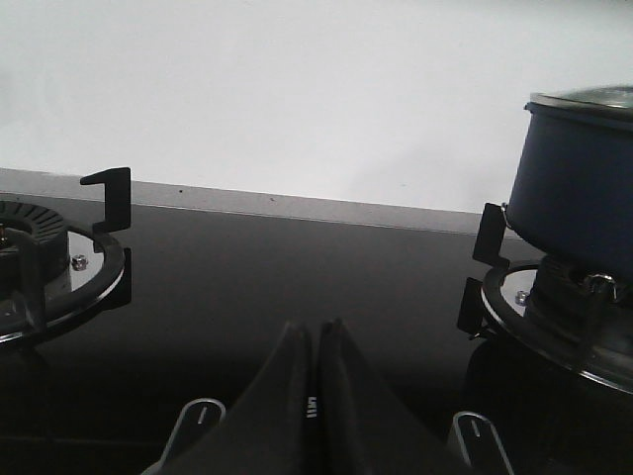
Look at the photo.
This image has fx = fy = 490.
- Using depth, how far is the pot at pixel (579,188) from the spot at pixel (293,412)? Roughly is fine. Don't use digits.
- Twenty-five centimetres.
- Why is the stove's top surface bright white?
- The stove's top surface is actually black, not white.
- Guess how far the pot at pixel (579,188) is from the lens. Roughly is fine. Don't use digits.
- Twenty-eight centimetres.
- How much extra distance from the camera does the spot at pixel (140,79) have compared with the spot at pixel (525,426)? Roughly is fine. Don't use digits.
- Twenty-seven centimetres.
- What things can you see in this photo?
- There is a black gas stove with two burners, a dark blue pot with a lid, a pale wall behind, and the gripper's dark fingers at the bottom.
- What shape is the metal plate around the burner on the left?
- It is round, like a shallow disc.
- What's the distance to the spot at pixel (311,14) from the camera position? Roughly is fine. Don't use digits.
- Fifty-one centimetres.
